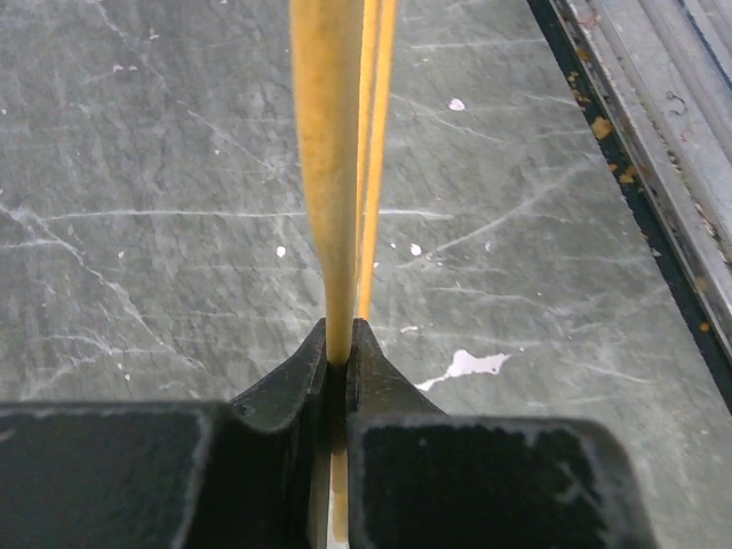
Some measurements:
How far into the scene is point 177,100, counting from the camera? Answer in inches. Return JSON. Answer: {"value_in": 14.1}
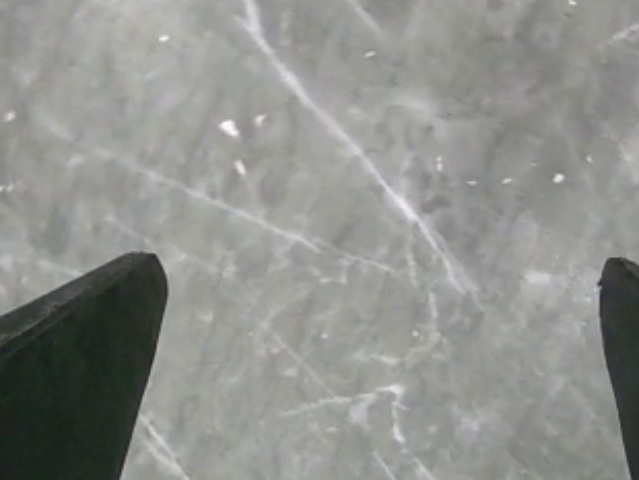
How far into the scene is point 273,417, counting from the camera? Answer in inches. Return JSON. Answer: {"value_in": 11.7}
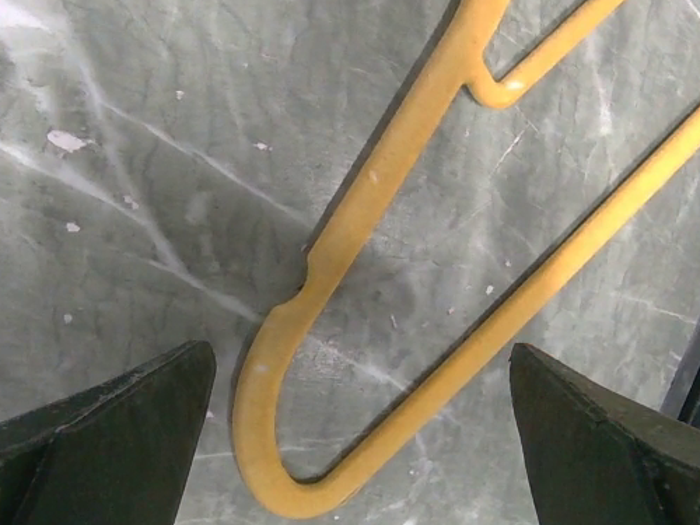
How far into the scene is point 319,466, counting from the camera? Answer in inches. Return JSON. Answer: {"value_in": 7.1}
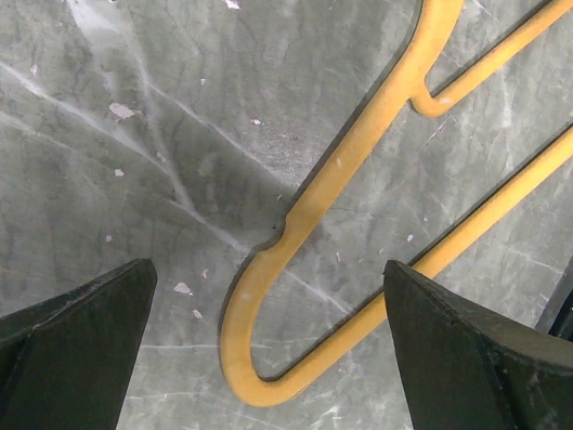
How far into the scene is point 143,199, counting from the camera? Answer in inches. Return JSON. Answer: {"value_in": 5.7}
